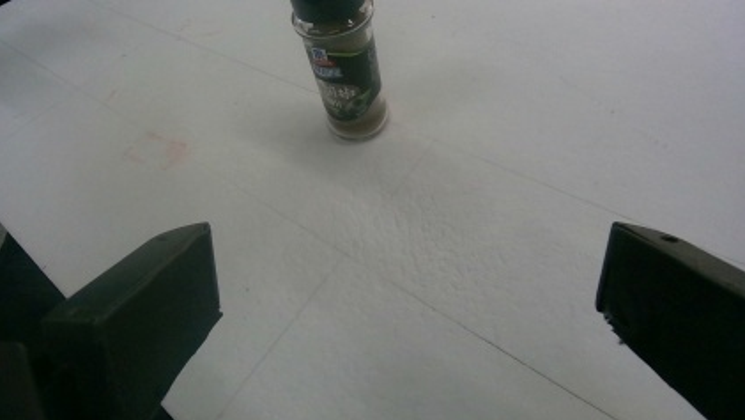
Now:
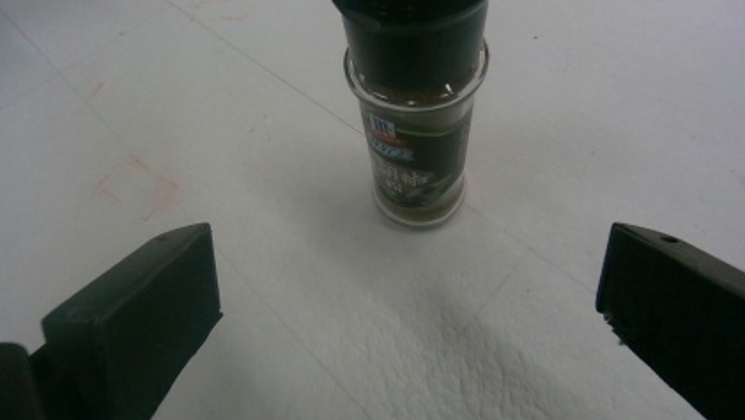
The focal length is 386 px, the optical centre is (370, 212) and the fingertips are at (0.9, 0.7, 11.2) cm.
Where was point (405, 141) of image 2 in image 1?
[334, 61]
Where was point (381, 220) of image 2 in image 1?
[334, 140]
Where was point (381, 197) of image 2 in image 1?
[331, 121]
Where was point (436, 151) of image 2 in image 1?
[355, 68]
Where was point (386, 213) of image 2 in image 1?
[336, 133]
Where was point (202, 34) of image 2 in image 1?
[188, 47]
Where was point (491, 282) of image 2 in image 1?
[410, 162]
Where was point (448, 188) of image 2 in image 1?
[372, 101]
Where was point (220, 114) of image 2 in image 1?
[210, 96]
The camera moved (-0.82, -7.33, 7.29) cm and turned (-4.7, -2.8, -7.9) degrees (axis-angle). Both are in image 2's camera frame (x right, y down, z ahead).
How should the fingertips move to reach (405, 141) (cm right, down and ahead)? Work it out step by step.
Same point in image 1: (334, 61)
Lens distortion: small
With the camera's turn undone = (334, 61) rotated by (4.7, 2.8, 7.9) degrees = (376, 21)
Shift in y = 21 - 141 = -120 px
Pixels from centre = 21 - 212 = -191 px
Depth = (focal length * move down - pixels from centre * move ahead) / shift = (386 * (-7.33) - (-191) * 7.29) / (-120) = (-2829.38 - (-1392.39)) / (-120) = -1436.99 / (-120) = 12.0 cm
Right of the camera = (x - centre x) * depth / focal length = (405 - 370) * 12.0 / 386 = 1.1 cm
Down from the camera = (y - centre y) * depth / focal length = (141 - 212) * 12.0 / 386 = -2.2 cm
From the fingertips = (right, down, depth) - fingertips = (1.1, -2.2, 12.0) - (0.9, 0.7, 11.2) = (0.2, -2.9, 0.8) cm
Would closing now pinch that exact spot? no
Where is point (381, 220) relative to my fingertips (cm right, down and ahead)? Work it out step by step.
Same point in image 1: (334, 140)
Lens distortion: small
With the camera's turn undone = (334, 140) rotated by (4.7, 2.8, 7.9) degrees = (365, 104)
Shift in y = 104 - 220 = -116 px
Pixels from centre = 104 - 212 = -108 px
Depth = (focal length * move down - pixels from centre * move ahead) / shift = (386 * (-7.33) - (-108) * 7.29) / (-116) = (-2829.38 - (-787.32)) / (-116) = -2042.06 / (-116) = 17.6 cm
Right of the camera = (x - centre x) * depth / focal length = (381 - 370) * 17.6 / 386 = 0.5 cm
Down from the camera = (y - centre y) * depth / focal length = (220 - 212) * 17.6 / 386 = 0.4 cm
From the fingertips = (right, down, depth) - fingertips = (0.5, 0.4, 17.6) - (0.9, 0.7, 11.2) = (-0.4, -0.3, 6.4) cm
Would closing now pinch that exact spot? no
